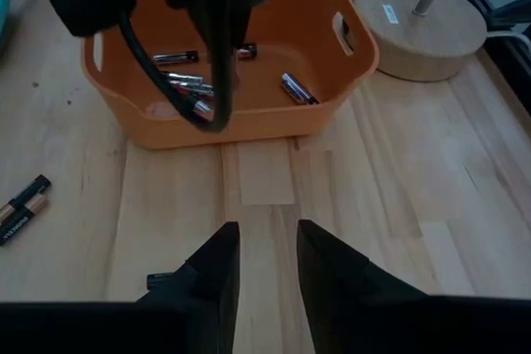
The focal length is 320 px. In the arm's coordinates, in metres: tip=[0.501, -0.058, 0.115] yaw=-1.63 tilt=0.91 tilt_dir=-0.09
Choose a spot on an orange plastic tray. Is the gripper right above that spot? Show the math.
Orange plastic tray: pixel (291, 32)
Spot straight below the gripper: (236, 301)
Gap right in the image ≈ 0.055 m
Gap up in the image ≈ 0.251 m
Image right, in the arm's axes = (cos(yaw), sin(yaw)) = (cos(-1.63), sin(-1.63)) = (-0.059, -0.998)
Image up, in the arm's axes = (-sin(yaw), cos(yaw)) = (0.998, -0.059)
Move = gap right × image right + gap up × image up = 0.055 × (-0.059, -0.998) + 0.251 × (0.998, -0.059) = (0.247, -0.070) m
Target = tip + move = (0.501, -0.058) + (0.247, -0.070) = (0.748, -0.128) m
Length of the move = √(0.247² + (-0.070)²) = 0.257 m
Lined up (within 0.02 m)? 0.257 ≥ 0.02, so no
